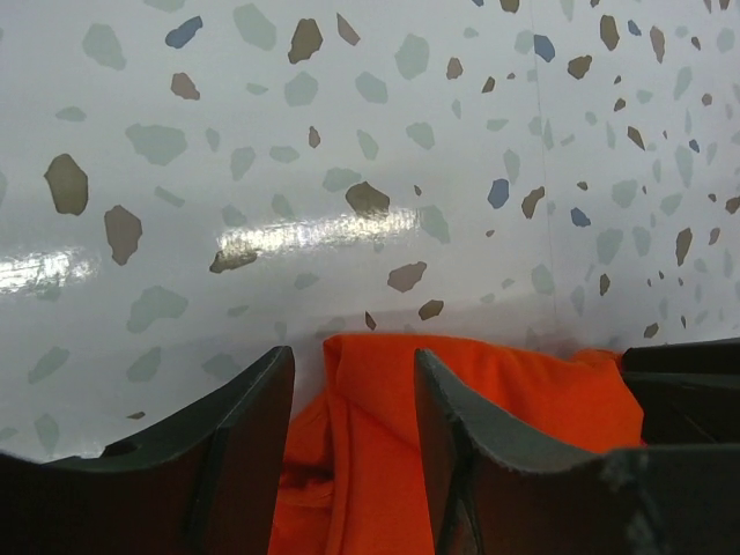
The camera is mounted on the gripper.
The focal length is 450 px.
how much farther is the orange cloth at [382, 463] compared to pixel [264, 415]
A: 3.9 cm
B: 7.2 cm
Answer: B: 7.2 cm
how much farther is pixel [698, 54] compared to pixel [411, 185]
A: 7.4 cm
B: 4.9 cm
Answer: A: 7.4 cm
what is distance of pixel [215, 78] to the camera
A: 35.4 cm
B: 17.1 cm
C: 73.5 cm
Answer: B: 17.1 cm
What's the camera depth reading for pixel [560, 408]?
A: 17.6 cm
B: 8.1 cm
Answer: A: 17.6 cm
